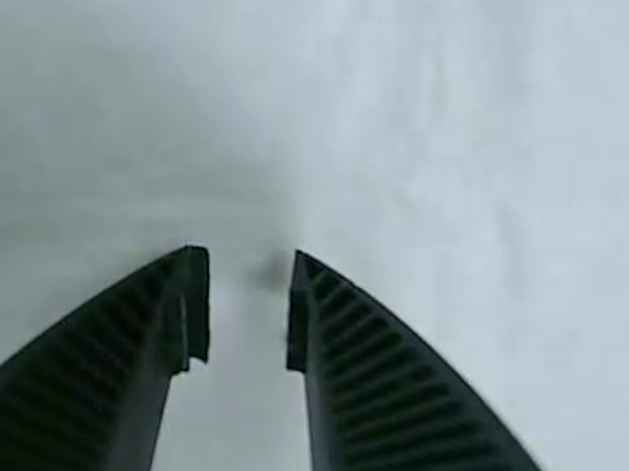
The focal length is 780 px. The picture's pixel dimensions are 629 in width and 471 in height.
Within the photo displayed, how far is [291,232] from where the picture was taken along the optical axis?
12.9cm

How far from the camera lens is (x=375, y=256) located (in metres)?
0.131

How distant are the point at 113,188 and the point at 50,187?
0.010 meters

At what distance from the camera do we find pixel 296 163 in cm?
12.5

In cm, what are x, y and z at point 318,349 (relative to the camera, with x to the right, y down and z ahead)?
(0.1, 1.5, 10.7)

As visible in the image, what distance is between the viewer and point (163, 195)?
12.6cm

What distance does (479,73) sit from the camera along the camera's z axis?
120mm

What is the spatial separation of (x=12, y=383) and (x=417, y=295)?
6.7 centimetres

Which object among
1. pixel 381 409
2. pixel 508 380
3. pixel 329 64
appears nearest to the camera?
pixel 381 409

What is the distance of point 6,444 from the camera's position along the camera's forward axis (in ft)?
0.289

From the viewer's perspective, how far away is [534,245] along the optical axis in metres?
0.131

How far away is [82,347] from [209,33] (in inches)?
1.96

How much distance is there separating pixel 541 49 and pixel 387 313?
46 mm

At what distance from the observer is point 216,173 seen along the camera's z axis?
12.5 cm

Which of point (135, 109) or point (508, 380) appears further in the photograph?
point (508, 380)

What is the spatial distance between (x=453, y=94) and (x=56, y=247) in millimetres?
70

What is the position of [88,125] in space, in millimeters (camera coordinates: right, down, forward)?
(-36, -18, 121)

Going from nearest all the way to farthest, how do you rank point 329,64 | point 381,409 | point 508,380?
point 381,409 → point 329,64 → point 508,380

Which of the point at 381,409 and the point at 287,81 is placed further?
the point at 287,81

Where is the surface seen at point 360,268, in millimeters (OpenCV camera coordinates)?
(8, 5, 132)

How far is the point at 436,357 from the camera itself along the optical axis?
0.107 metres

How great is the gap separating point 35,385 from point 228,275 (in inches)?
1.67
